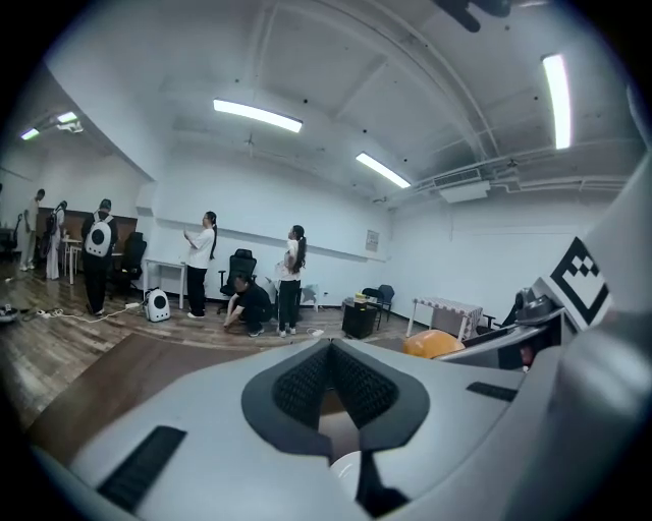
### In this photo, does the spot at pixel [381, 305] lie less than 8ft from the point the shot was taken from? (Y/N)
N.

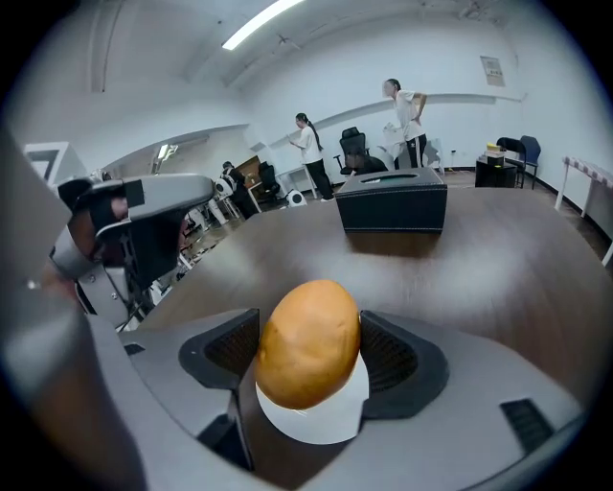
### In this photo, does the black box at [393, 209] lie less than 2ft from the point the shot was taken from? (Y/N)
Y.

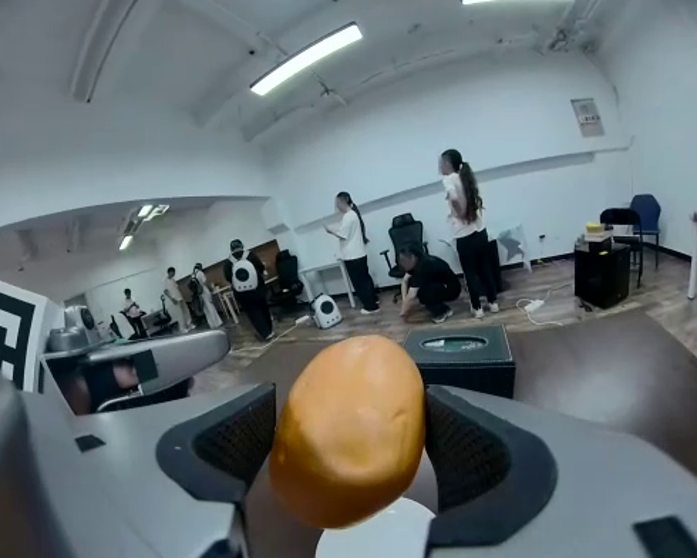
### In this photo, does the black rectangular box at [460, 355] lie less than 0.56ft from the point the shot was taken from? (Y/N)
N.

